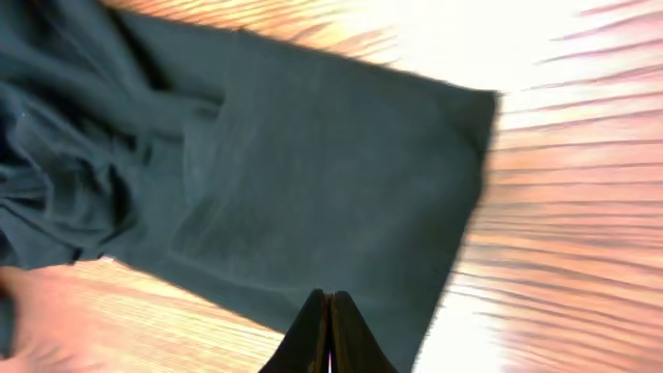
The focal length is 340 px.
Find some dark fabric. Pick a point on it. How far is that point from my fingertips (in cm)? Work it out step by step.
Where the fingertips would meet: pixel (327, 308), depth: about 9.5 cm
Dark fabric: pixel (270, 176), depth: about 22.5 cm
Ahead = object depth - fingertip depth = 22.5 - 9.5 = 13.0 cm
Right of the fingertips: about -3.8 cm
Down from the fingertips: about -4.0 cm
Total distance = sqrt(ahead^2 + right^2 + down^2) = sqrt(13.0^2 + (-3.8)^2 + (-4.0)^2) = 14.1 cm
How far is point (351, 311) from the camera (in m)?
0.076
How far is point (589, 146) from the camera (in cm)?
15.4
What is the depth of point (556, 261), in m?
0.167
